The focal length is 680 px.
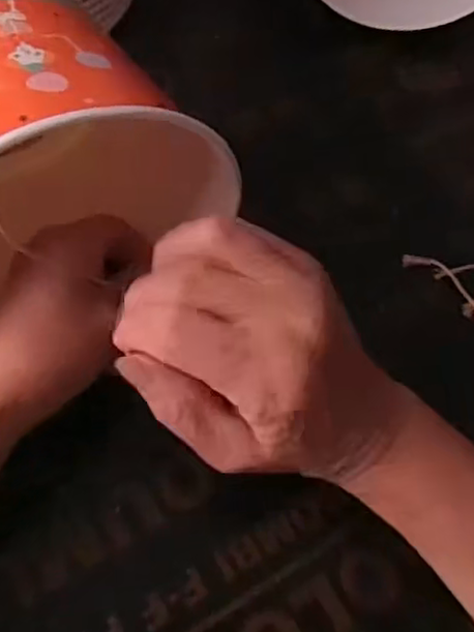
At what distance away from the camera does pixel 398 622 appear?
0.334 meters

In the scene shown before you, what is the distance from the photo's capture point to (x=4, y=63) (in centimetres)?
26.9

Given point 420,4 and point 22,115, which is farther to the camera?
point 420,4

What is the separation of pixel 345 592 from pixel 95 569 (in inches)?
4.62

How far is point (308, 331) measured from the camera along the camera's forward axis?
0.938 ft

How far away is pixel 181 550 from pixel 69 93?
0.217 metres

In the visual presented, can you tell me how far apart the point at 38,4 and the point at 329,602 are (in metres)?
0.312

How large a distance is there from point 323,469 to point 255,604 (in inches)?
3.57

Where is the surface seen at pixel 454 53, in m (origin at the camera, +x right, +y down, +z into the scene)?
(0.169, -0.204, 0.513)

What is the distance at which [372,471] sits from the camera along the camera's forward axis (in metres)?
0.289

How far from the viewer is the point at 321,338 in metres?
0.286

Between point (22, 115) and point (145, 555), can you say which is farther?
point (145, 555)

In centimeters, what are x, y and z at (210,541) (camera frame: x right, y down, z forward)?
(-1.3, 10.6, 34.0)

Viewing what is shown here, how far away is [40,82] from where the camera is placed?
0.859ft

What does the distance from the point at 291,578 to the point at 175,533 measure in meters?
0.058

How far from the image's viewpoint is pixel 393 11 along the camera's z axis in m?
0.487

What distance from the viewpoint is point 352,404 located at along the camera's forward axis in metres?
0.286

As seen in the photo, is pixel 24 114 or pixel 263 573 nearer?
pixel 24 114

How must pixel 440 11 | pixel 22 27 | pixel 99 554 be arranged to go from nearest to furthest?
pixel 22 27 < pixel 99 554 < pixel 440 11

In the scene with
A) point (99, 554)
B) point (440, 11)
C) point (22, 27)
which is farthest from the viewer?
point (440, 11)

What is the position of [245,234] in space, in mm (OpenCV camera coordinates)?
(4, -36, 296)

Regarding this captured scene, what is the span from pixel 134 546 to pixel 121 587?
0.018m

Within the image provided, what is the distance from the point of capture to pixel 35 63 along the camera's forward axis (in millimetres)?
271
